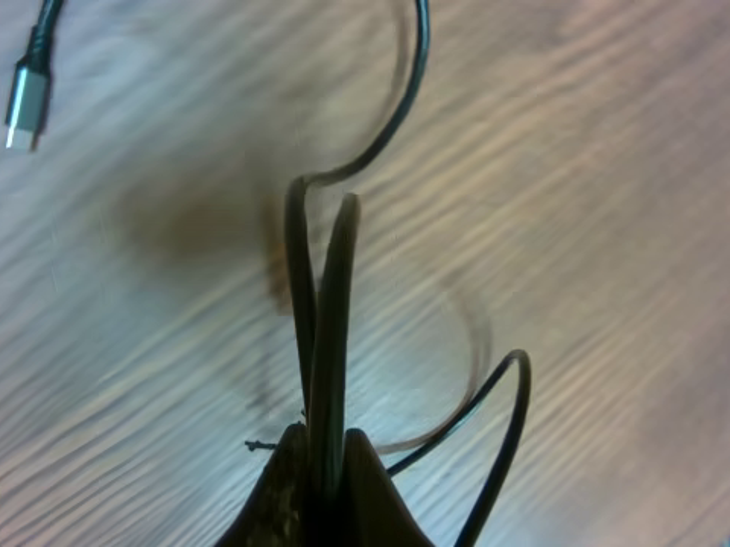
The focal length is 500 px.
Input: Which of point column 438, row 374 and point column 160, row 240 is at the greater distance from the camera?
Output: point column 438, row 374
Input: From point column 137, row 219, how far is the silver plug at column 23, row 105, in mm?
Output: roughly 56 mm
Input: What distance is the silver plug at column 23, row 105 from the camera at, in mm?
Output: roughly 170 mm
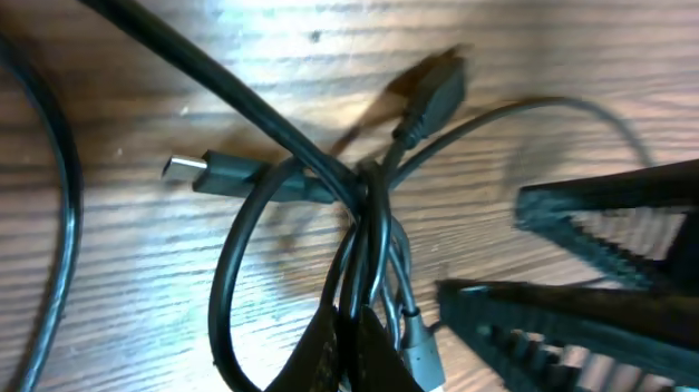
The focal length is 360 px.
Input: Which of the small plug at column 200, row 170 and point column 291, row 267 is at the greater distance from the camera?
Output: point column 291, row 267
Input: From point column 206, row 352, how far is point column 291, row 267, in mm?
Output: roughly 42 mm
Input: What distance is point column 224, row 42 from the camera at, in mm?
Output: roughly 95 mm
